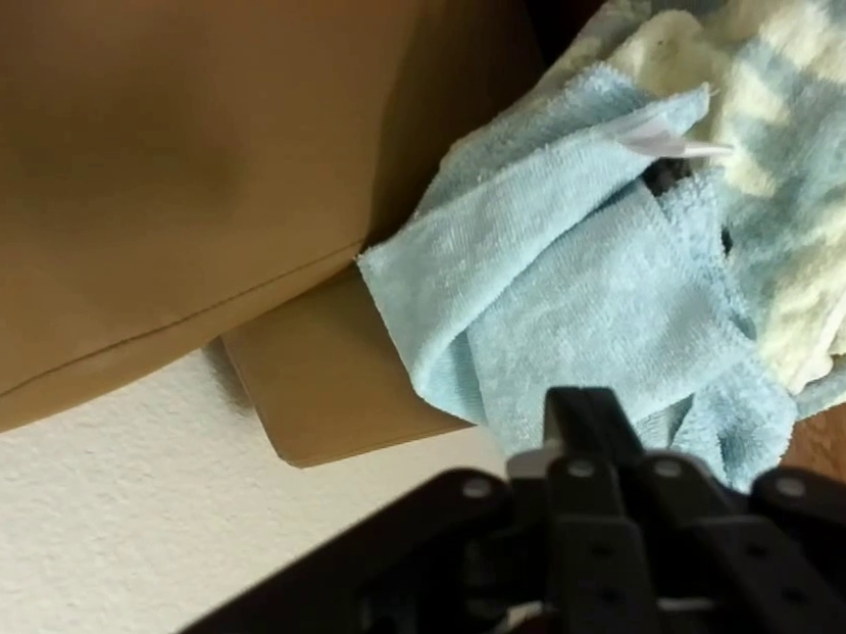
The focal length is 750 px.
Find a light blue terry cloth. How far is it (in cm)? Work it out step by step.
Pixel: (549, 282)
Edge pixels: (398, 351), (722, 260)
Apparent size = √((722 - 398)² + (351 - 260)²) = 337 px
Real size ≈ 13.8 cm
Depth = focal length · real size / apparent size = 750 · 13.8 / 337 = 30.7 cm
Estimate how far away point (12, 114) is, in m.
0.241
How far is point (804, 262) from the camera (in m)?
0.290
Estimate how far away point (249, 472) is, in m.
0.484
